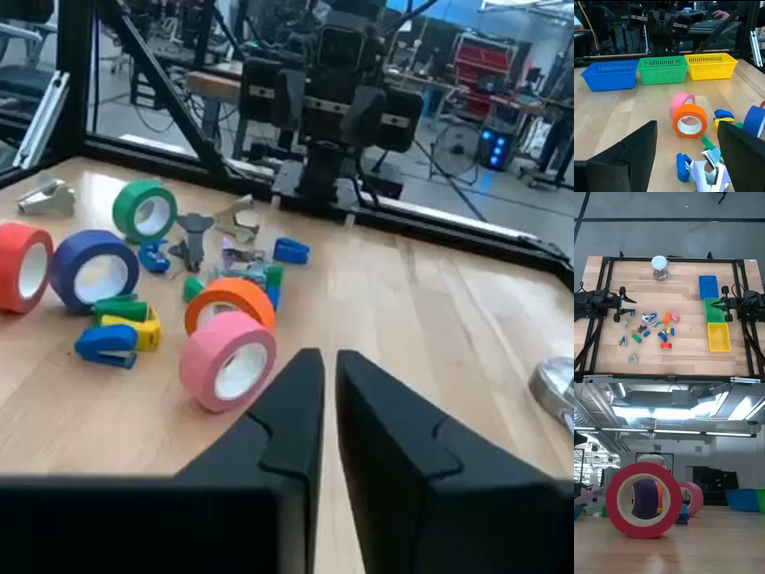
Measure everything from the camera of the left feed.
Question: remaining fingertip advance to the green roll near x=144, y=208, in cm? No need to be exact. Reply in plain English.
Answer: Looking down the gripper's axis, the fingertips are behind the green roll near x=144, y=208 by 41 cm.

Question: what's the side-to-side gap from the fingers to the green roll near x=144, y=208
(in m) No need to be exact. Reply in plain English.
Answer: The side offset from the fingertips to the green roll near x=144, y=208 works out to 0.15 m left.

